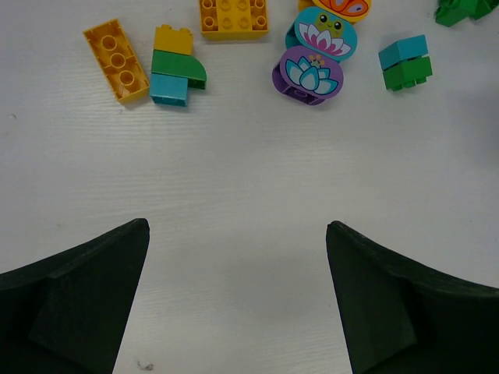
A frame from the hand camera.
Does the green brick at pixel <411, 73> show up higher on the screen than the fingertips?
Yes.
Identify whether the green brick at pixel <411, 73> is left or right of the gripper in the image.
Confirmed: right.
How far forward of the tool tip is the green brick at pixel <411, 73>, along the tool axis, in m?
That'd be 0.195 m.
